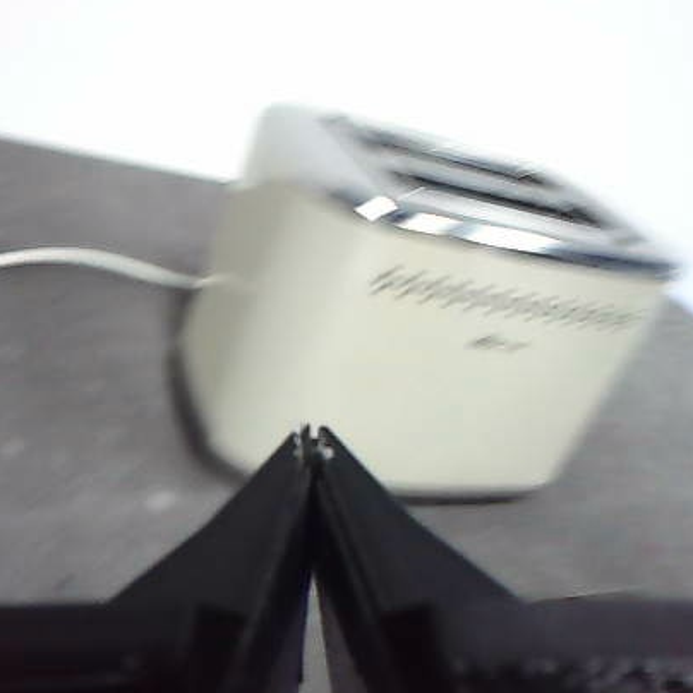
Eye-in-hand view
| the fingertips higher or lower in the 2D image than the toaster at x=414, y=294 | Lower |
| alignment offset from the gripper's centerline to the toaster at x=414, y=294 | Right: 5 centimetres, down: 6 centimetres |
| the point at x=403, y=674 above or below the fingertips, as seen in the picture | Below |
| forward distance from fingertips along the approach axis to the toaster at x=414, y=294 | 23 centimetres |
